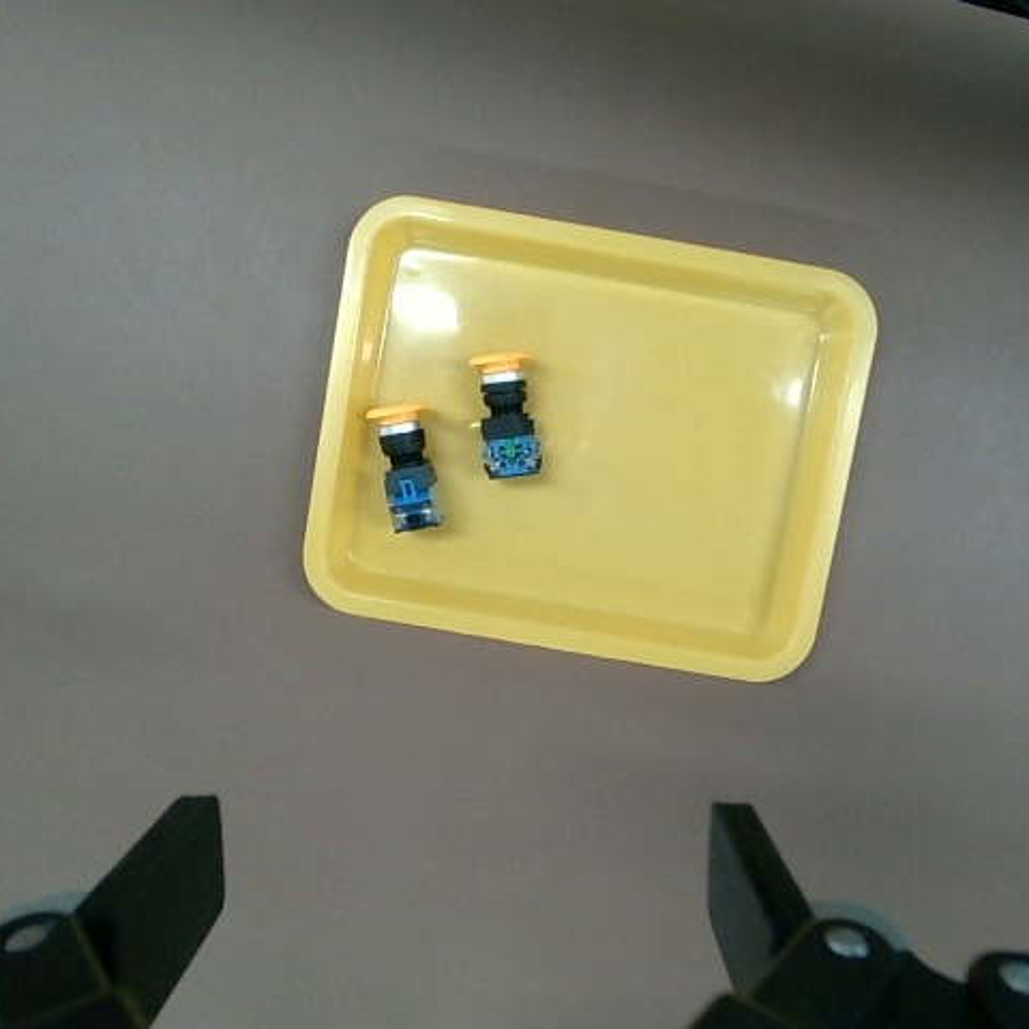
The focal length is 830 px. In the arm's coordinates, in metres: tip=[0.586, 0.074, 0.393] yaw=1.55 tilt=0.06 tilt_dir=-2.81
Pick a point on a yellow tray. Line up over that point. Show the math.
Yellow tray: at (697, 374)
Where the gripper would land: (519, 571)
Error right in the picture ≈ 0.119 m
Error up in the picture ≈ 0.131 m
Picture right, in the arm's axes = (cos(yaw), sin(yaw)) = (cos(1.55), sin(1.55)) = (0.021, 1.000)
Picture up, in the arm's axes = (-sin(yaw), cos(yaw)) = (-1.000, 0.021)
Move = error right * picture right + error up * picture up = 0.119 * (0.021, 1.000) + 0.131 * (-1.000, 0.021) = (-0.129, 0.122) m
New position = tip + move = (0.586, 0.074) + (-0.129, 0.122) = (0.457, 0.196) m
Length of the move = sqrt((-0.129)^2 + 0.122^2) = 0.178 m
Lined up before the move (within 0.02 m)? 0.178 >= 0.02, so no
